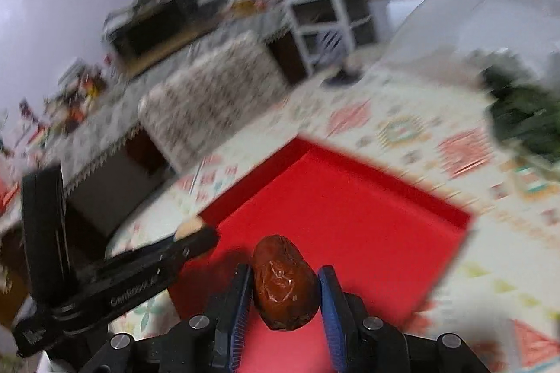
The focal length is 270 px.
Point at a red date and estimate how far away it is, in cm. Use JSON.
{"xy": [284, 287], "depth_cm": 10.1}
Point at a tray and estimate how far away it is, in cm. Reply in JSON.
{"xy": [351, 207], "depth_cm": 26.4}
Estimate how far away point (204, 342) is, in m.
0.071
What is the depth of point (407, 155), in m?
0.288
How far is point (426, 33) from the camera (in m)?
0.349
